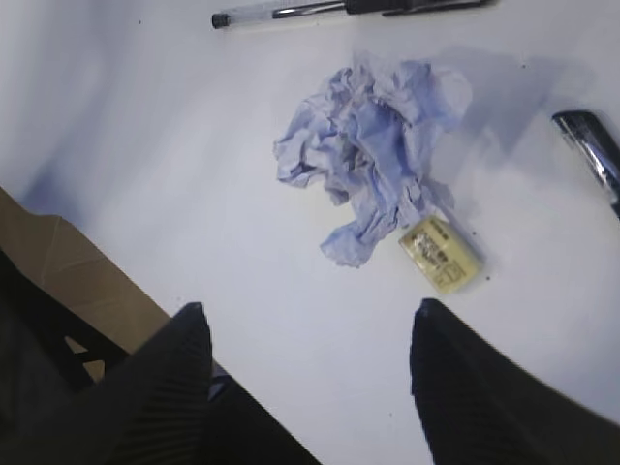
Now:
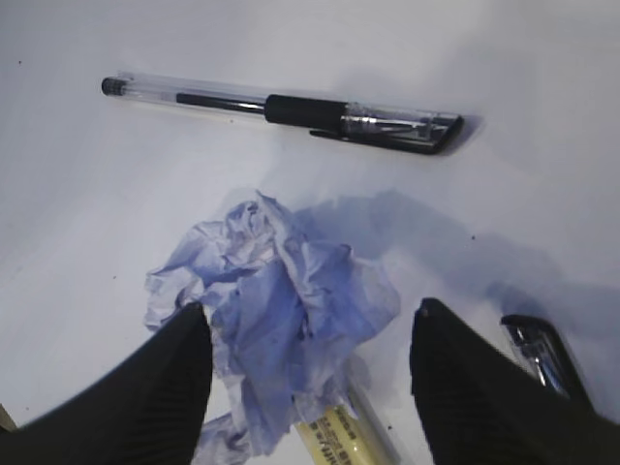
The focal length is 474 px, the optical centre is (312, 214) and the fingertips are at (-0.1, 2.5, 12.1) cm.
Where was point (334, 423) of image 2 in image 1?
[430, 231]
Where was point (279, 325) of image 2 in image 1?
[386, 128]
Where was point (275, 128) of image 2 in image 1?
[354, 19]
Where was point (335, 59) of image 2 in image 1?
out of view
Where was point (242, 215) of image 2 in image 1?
[341, 79]
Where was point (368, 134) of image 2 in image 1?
[428, 2]
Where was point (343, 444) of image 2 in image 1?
[439, 245]
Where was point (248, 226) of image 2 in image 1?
[347, 84]
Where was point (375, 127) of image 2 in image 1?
out of view
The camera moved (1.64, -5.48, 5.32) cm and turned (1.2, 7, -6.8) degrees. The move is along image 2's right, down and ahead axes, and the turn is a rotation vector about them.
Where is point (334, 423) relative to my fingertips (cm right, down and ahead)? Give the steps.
In image 1: (430, 231)
Lens distortion: small
Without the rotation = (430, 231) rotated by (-1.2, -7, 6.8) degrees = (367, 251)
Shift in y = 251 - 423 = -172 px
Pixels from centre = 251 - 214 = 37 px
Depth = (focal length * move down - pixels from centre * move ahead) / shift = (474 * (-5.48) - 37 * 5.32) / (-172) = (-2597.52 - 196.84) / (-172) = -2794.36 / (-172) = 16.2 cm
Right of the camera = (x - centre x) * depth / focal length = (334 - 312) * 16.2 / 474 = 0.8 cm
Down from the camera = (y - centre y) * depth / focal length = (423 - 214) * 16.2 / 474 = 7.1 cm
Offset = (right, down, depth) - fingertips = (0.8, 7.1, 16.2) - (-0.1, 2.5, 12.1) = (0.9, 4.6, 4.1) cm
Between the fingers? no
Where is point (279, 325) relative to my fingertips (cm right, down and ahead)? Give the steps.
In image 1: (386, 128)
Lens distortion: small
Without the rotation = (386, 128) rotated by (-1.2, -7, 6.8) degrees = (336, 145)
Shift in y = 145 - 325 = -180 px
Pixels from centre = 145 - 214 = -69 px
Depth = (focal length * move down - pixels from centre * move ahead) / shift = (474 * (-5.48) - (-69) * 5.32) / (-180) = (-2597.52 - (-367.08)) / (-180) = -2230.44 / (-180) = 12.4 cm
Right of the camera = (x - centre x) * depth / focal length = (279 - 312) * 12.4 / 474 = -0.9 cm
Down from the camera = (y - centre y) * depth / focal length = (325 - 214) * 12.4 / 474 = 2.9 cm
Offset = (right, down, depth) - fingertips = (-0.9, 2.9, 12.4) - (-0.1, 2.5, 12.1) = (-0.8, 0.4, 0.3) cm
Between the fingers? yes
